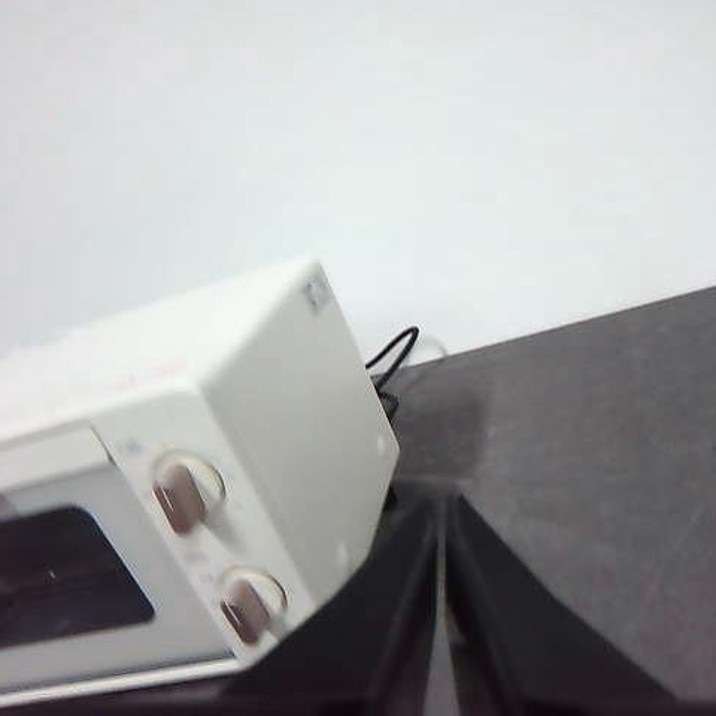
[request] Must the jaws be moved left so they line up with the steamer near (172, 494)? Yes or no?
[reply] Yes.
[request] What's the approach-axis offset to the steamer near (172, 494) from the fingertips, in metres?
[reply] Depth-wise, along the approach, the steamer near (172, 494) lies in front of the fingers by 0.172 m.
